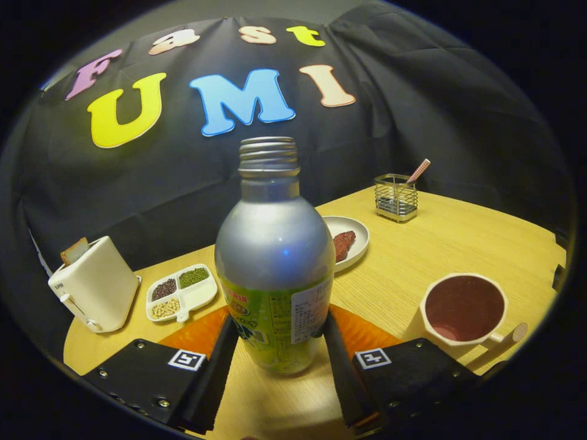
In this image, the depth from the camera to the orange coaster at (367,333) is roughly 9.0 cm.
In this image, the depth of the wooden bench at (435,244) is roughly 28.3 cm.
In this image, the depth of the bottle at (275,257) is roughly 7.8 cm.
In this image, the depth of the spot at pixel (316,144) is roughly 67.1 cm.
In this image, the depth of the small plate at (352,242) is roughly 34.5 cm.
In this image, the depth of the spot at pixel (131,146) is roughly 40.9 cm.
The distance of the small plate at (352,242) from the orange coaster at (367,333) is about 26.4 cm.
